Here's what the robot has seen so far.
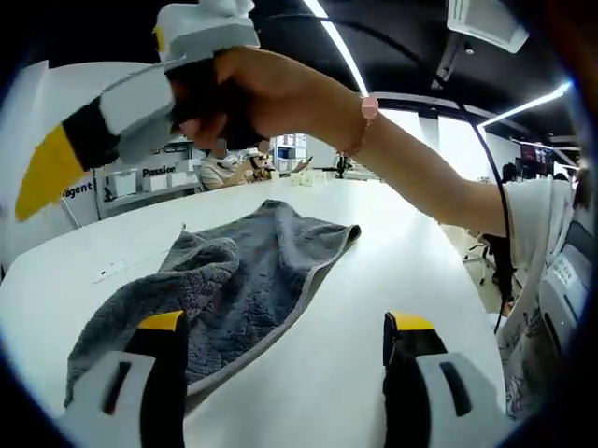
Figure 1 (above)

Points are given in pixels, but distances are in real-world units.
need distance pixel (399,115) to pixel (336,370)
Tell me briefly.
roughly 584.8 centimeters
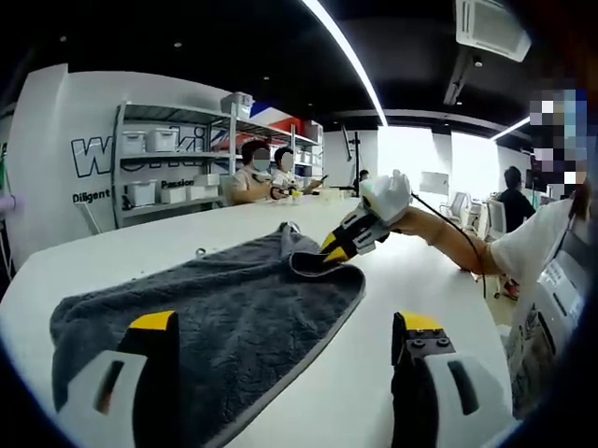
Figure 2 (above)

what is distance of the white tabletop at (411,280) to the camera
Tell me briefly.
Roughly 31.5 centimeters from the viewpoint.
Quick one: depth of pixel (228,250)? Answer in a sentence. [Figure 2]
The depth is 45.6 centimeters.
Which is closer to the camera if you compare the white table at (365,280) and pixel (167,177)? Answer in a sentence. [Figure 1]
That's the white table at (365,280).
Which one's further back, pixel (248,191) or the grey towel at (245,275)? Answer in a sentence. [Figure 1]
Pixel (248,191) is more distant.
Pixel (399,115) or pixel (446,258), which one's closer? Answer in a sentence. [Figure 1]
Pixel (446,258) is closest.
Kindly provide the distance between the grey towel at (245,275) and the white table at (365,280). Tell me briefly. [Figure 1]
approx 17.6 centimeters
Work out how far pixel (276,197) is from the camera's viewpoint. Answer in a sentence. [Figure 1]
It's about 86.7 centimeters away.
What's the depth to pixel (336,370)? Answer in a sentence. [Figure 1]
I'd say 13.6 centimeters.
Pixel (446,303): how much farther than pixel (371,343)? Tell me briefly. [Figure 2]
4.2 centimeters behind.
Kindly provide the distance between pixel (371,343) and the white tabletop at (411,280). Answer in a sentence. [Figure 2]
My estimate is 18.8 centimeters.
